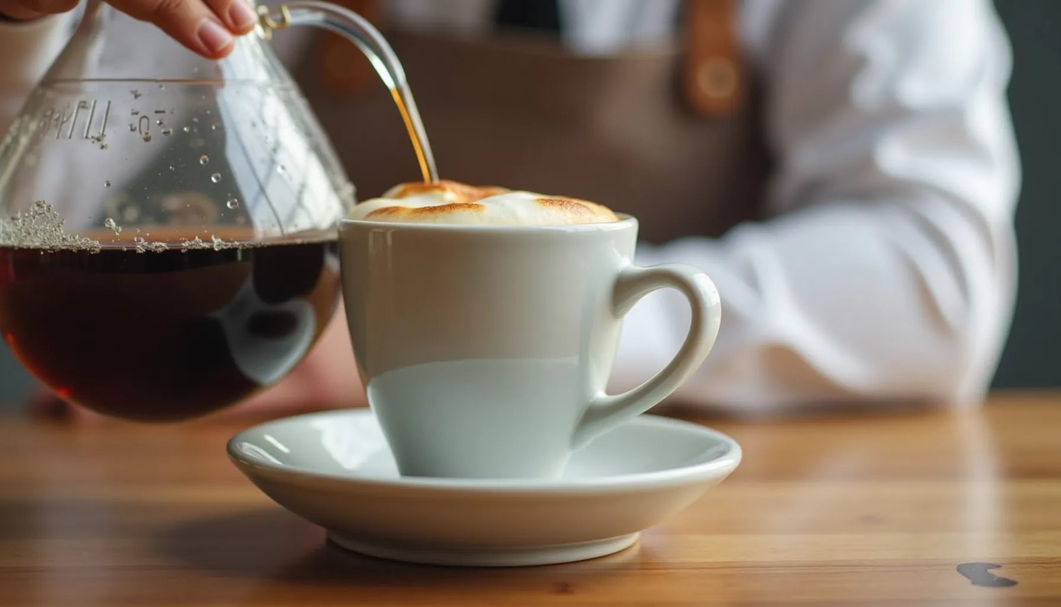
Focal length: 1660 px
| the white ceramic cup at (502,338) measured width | 3 inches |
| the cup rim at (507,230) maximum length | 4 inches |
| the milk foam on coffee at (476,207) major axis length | 3 inches |
